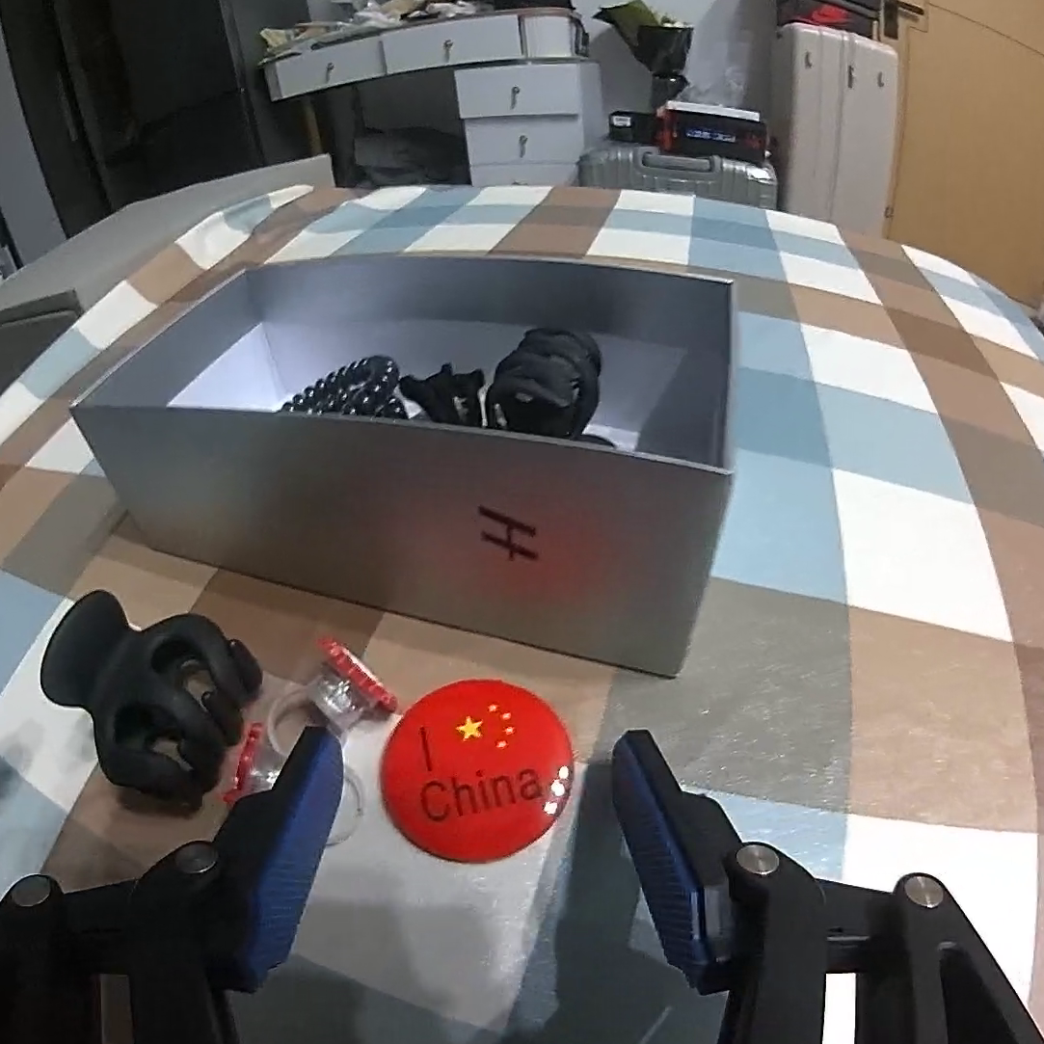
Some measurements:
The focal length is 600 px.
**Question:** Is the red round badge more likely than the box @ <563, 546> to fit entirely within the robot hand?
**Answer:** yes

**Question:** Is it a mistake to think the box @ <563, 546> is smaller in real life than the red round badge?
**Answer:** yes

